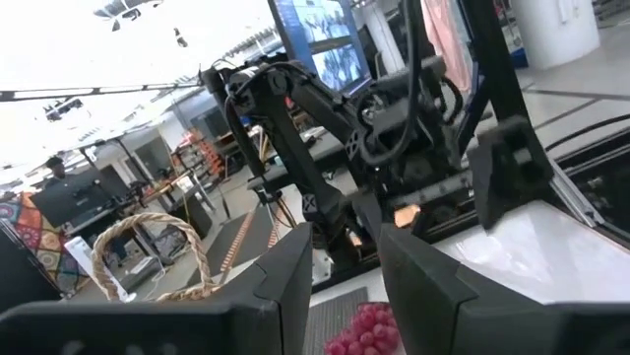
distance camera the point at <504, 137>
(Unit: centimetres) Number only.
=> 24.9
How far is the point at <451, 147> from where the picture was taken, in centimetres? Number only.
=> 30.5
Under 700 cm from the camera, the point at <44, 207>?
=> yes
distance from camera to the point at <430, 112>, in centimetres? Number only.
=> 30.1
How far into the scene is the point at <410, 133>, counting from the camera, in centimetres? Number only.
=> 28.7
